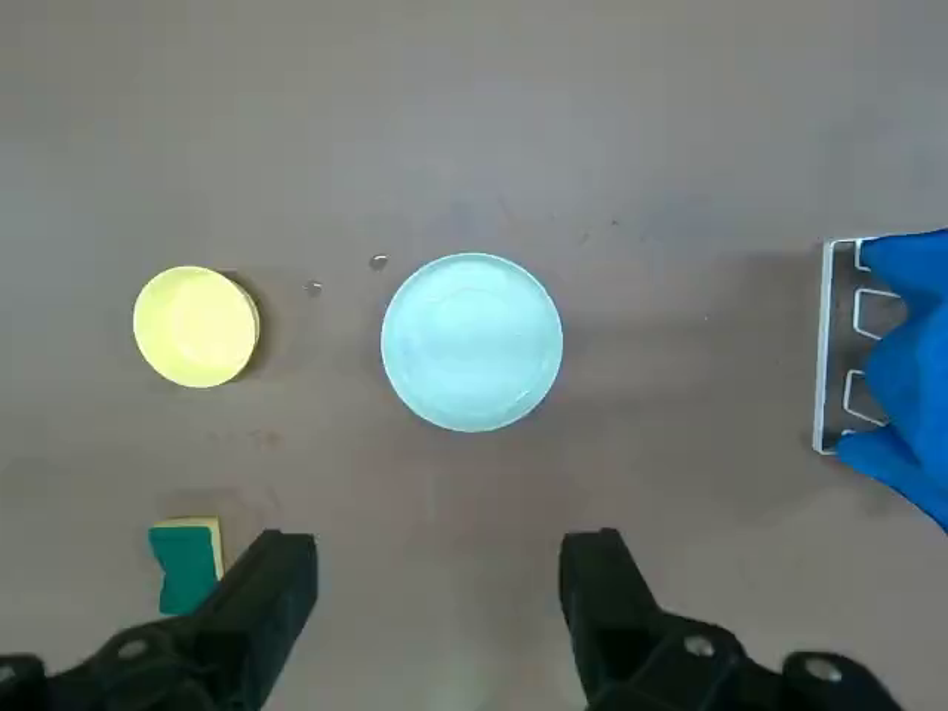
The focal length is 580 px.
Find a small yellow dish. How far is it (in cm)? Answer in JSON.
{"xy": [196, 322], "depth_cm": 59.0}
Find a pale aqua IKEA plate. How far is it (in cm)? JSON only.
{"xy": [471, 329], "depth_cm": 59.7}
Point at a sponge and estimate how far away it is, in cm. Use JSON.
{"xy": [185, 544], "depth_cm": 61.8}
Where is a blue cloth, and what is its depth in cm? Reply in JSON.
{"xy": [904, 455], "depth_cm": 50.5}
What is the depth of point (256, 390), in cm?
61.2
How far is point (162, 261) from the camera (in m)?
0.584
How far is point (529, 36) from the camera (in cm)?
54.1
